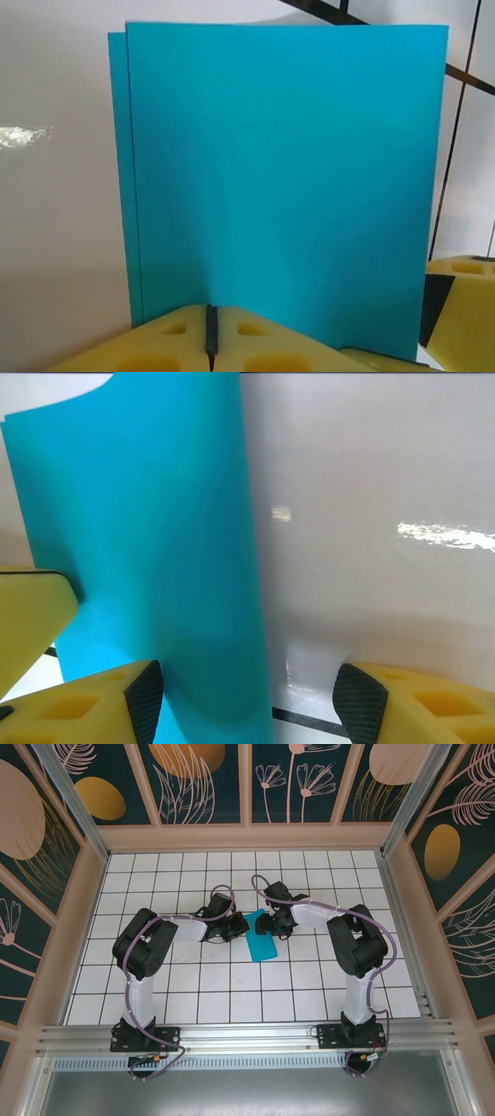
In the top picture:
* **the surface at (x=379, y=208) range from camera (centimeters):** 11.8
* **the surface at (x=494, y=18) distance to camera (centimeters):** 20.2
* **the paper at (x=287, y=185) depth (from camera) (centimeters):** 10.3
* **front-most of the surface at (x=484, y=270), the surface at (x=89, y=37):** surface at (x=89, y=37)
